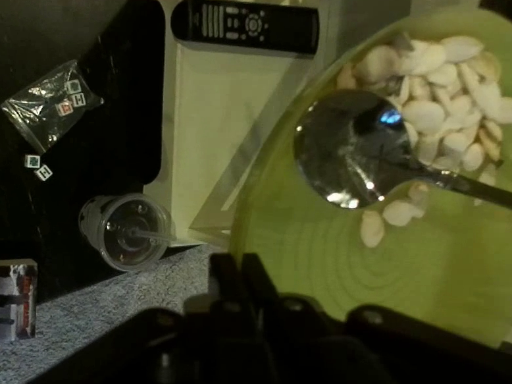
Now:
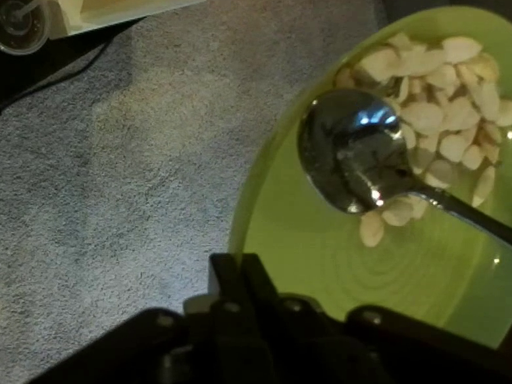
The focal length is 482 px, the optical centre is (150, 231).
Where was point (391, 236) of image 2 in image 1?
moved
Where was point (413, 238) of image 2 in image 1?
moved
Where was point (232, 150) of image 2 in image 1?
hidden
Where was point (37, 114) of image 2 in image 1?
hidden
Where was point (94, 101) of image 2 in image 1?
[141, 270]
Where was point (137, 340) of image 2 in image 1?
on the gripper
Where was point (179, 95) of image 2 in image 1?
hidden
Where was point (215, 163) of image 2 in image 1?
hidden
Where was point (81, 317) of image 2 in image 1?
out of view
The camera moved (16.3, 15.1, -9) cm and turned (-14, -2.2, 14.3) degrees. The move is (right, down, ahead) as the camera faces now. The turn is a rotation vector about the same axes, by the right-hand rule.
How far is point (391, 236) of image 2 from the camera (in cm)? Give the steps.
In image 1: it moved, so can't triangulate
Depth ≈ 21.9 cm
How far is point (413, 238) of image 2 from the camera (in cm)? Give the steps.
In image 1: it moved, so can't triangulate
Depth ≈ 22.5 cm
